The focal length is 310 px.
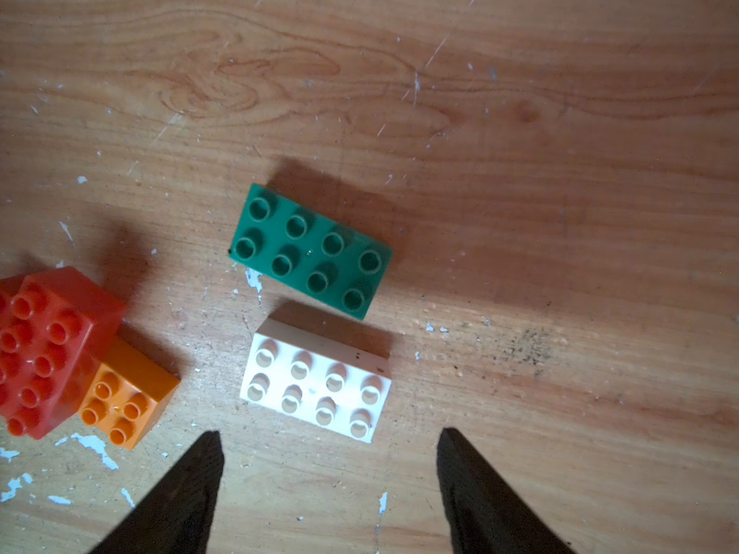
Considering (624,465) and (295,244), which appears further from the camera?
(624,465)

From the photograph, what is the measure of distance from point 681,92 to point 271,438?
235 mm

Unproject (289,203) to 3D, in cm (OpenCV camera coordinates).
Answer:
(-3.3, -2.8, 12.4)

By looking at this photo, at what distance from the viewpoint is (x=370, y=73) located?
13.4 cm

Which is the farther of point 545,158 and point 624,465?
point 624,465

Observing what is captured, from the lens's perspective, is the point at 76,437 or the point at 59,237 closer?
the point at 59,237

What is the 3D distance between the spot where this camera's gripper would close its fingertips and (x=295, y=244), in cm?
7.2

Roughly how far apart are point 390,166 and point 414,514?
170mm

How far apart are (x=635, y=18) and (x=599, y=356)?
13.2 centimetres

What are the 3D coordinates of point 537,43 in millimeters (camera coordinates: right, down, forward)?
(67, -89, 134)

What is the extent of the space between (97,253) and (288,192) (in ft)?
0.35

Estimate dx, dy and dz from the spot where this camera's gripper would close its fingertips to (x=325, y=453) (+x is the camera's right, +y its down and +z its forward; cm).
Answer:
(-1.3, 4.0, 7.2)

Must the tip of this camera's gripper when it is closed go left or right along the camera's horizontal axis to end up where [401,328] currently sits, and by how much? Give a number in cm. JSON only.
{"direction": "right", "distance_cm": 2.6}

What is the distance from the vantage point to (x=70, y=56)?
0.420 ft

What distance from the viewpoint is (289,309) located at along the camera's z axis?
15.3 cm

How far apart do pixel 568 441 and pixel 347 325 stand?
4.78 inches

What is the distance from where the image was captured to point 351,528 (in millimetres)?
176

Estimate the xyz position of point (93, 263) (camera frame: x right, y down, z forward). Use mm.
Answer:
(-145, -7, 146)

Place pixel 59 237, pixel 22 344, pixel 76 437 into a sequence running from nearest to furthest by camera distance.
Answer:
1. pixel 22 344
2. pixel 59 237
3. pixel 76 437

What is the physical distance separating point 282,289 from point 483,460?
105 mm

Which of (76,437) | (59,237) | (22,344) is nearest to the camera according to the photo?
(22,344)

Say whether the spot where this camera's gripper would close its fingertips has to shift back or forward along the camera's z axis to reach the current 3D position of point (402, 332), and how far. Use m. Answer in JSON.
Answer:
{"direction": "forward", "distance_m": 0.061}

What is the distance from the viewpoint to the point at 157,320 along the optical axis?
153 millimetres

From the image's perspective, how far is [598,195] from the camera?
0.15m

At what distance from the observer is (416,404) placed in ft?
0.54

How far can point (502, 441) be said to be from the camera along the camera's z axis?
0.17 m

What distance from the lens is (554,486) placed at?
172 mm
